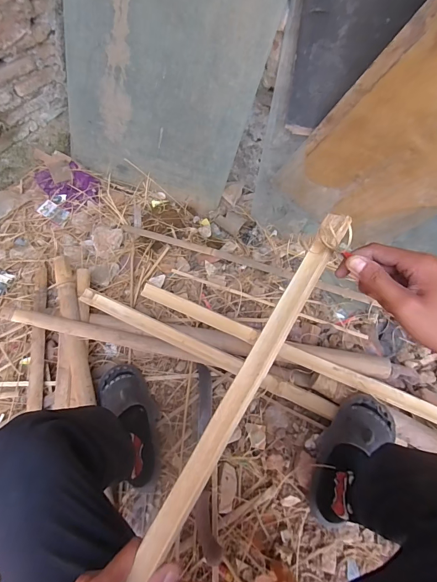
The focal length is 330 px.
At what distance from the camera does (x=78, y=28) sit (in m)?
0.878

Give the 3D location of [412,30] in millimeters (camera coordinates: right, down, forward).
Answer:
(360, -490, 596)

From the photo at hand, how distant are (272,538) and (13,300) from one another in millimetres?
916

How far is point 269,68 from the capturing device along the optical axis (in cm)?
82.9

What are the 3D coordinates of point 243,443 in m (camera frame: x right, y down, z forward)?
(0.057, 0.375, 0.875)

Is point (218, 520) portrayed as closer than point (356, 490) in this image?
No

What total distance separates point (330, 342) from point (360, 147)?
542mm

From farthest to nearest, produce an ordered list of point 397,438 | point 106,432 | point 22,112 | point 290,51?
point 22,112 > point 397,438 > point 290,51 > point 106,432

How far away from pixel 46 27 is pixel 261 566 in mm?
1623

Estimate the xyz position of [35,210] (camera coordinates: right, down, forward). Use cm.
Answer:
(-68.3, -30.1, 112.8)

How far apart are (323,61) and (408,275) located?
2.224 ft

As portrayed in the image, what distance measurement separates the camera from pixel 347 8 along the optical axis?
26.32 inches

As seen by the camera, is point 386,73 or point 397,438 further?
point 397,438

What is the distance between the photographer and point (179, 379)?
94.0cm

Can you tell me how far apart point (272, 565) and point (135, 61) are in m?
1.327

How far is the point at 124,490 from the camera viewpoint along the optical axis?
2.673ft

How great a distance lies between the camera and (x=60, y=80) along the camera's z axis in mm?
1097

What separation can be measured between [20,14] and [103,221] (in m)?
0.689

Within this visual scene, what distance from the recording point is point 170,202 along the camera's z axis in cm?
118.5

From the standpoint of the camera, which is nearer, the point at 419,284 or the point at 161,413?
the point at 419,284

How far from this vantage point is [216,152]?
3.287 feet

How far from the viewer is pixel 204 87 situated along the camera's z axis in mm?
883

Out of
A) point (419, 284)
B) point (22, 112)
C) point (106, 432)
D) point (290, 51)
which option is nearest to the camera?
point (419, 284)
